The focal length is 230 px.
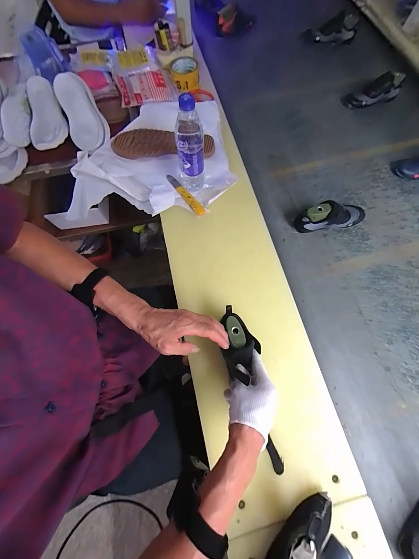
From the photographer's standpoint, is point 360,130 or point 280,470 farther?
point 360,130

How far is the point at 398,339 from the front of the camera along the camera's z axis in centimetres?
55.9

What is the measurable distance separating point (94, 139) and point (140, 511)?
1431 mm

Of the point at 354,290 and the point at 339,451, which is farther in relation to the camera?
the point at 354,290

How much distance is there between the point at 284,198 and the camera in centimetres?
69.1

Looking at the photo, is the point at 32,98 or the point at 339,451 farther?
the point at 32,98

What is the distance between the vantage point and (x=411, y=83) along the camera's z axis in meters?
0.844

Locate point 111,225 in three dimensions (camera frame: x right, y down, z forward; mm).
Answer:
(-406, -226, 942)

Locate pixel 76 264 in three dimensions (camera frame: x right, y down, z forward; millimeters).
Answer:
(-224, -25, 381)

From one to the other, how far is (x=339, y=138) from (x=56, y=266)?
3.112 ft

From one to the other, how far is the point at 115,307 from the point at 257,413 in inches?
10.85

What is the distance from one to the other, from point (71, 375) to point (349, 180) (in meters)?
0.882

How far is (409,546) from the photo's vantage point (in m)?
0.417

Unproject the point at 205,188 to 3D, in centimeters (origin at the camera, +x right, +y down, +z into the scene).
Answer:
(-1.0, -24.8, 61.9)

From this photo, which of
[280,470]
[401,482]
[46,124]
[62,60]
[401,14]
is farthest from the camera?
[401,14]

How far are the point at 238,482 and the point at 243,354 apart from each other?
0.171 meters

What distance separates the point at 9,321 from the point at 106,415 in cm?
22.9

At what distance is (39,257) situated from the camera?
1.162ft

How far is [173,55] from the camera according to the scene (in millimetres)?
716

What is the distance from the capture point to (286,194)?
27.38 inches

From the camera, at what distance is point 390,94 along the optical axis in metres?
0.832

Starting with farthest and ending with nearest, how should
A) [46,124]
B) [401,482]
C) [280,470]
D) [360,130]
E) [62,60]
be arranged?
[360,130]
[62,60]
[46,124]
[401,482]
[280,470]

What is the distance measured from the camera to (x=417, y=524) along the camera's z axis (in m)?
0.426
